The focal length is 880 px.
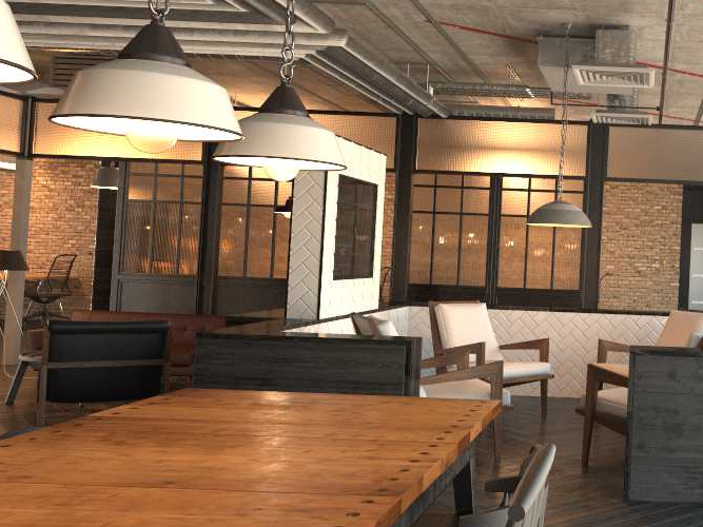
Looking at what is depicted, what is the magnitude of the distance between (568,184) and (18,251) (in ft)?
17.5

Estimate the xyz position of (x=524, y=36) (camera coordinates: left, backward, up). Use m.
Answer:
(-1.33, -7.04, 1.84)

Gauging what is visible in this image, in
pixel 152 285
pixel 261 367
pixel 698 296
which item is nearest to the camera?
pixel 261 367

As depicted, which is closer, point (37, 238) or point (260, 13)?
point (260, 13)

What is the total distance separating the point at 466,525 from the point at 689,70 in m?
6.52

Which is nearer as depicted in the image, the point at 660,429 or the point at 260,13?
the point at 660,429

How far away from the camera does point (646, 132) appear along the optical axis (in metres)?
8.57

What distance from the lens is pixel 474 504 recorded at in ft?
9.80

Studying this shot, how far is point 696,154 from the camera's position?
27.6 feet

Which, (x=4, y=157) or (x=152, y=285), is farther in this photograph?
(x=4, y=157)

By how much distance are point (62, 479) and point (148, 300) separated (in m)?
9.26

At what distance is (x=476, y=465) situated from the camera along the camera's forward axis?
5.57 metres

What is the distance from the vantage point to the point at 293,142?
2582 millimetres

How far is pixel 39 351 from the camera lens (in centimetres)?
855

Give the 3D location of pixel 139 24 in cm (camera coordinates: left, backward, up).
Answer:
(128, -636, 154)

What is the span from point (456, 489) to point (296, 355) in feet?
7.62

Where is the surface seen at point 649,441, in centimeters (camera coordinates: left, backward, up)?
(-157, -459, -98)

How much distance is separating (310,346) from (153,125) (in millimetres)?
3213

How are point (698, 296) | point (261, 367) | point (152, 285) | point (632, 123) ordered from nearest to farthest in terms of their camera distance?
point (261, 367)
point (632, 123)
point (152, 285)
point (698, 296)

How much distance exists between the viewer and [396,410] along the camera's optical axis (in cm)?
305

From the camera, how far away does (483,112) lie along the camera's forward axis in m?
9.81

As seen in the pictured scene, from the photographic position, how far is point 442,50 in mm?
7876

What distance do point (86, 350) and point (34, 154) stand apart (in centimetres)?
453
